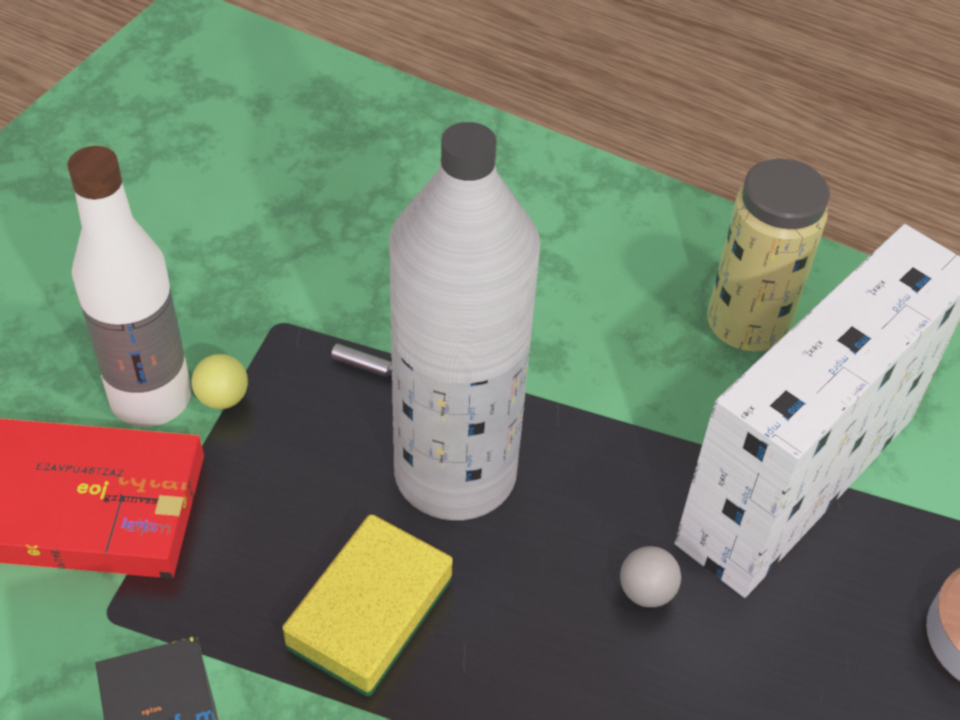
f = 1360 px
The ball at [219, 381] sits 0.97 m from the camera.
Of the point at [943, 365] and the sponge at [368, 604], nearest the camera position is the sponge at [368, 604].
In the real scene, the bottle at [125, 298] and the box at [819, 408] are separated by 0.44 m, point to point.
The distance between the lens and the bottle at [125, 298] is 0.88 m.
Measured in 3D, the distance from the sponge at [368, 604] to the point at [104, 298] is 0.26 m.
